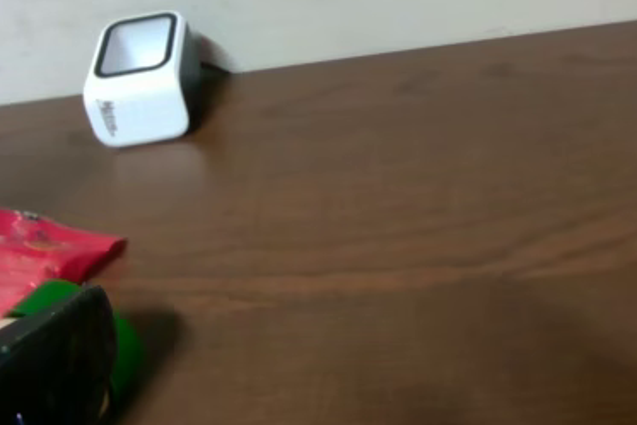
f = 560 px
The packet seen at [11, 251]: left or right of the hand?
[a] left
[b] right
[a]
Does reaching the white cube scanner mean moving the hand left or right?
[a] left
[b] right
[a]
How far forward, along the gripper's axis, is the white cube scanner from the tips of the jaws?
[a] 20.3cm
[b] 38.0cm
[c] 5.8cm
[d] 10.9cm
[b]
From the tips of the fingers, how far forward along the approach axis is the packet seen at [11, 251]?
[a] 20.6cm
[b] 68.6cm
[c] 45.9cm
[d] 30.7cm
[a]
